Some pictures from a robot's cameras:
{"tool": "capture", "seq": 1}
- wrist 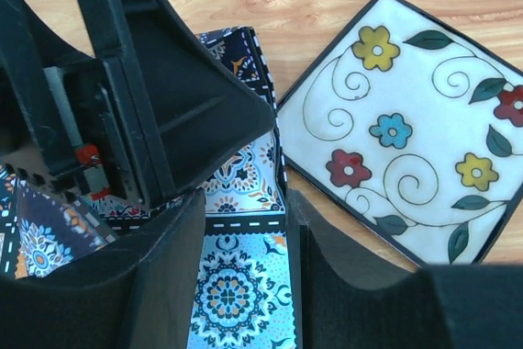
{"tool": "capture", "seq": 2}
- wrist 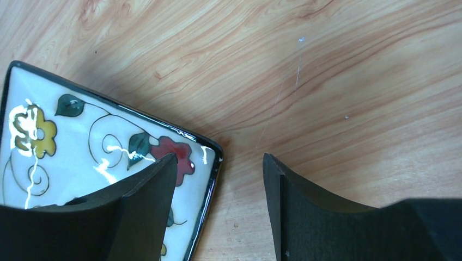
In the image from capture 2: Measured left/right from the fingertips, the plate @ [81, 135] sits 4 inches to the left.
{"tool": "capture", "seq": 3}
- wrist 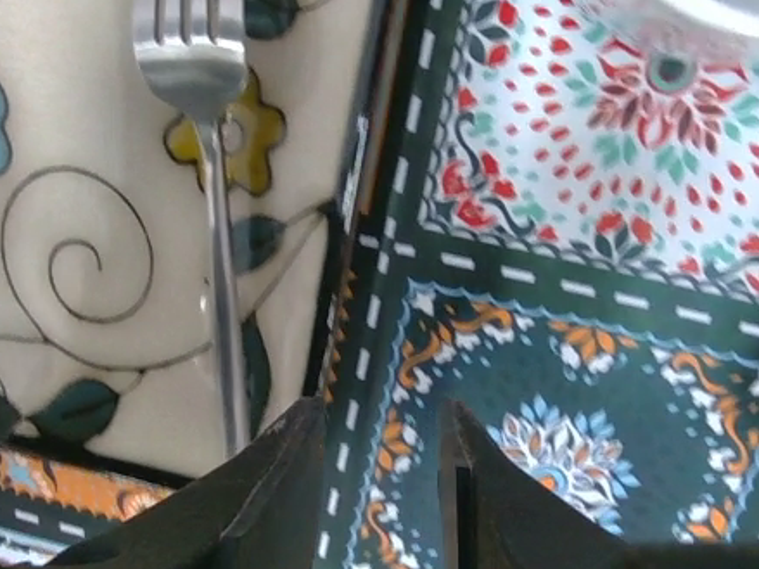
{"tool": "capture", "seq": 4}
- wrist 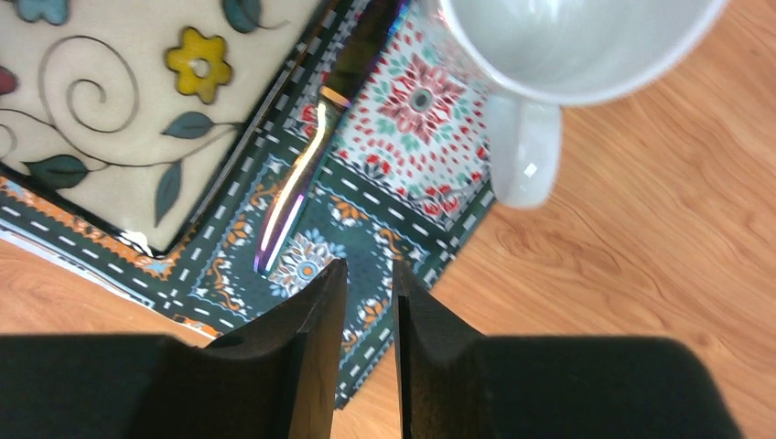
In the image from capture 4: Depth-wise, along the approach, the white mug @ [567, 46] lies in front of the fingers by 4 inches.
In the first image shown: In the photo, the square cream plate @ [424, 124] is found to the right of the gripper.
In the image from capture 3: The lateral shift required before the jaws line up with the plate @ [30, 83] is 4 inches to the left.
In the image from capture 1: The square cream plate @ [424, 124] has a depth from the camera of 14 inches.
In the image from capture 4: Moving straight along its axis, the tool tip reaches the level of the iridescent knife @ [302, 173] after 3 inches.
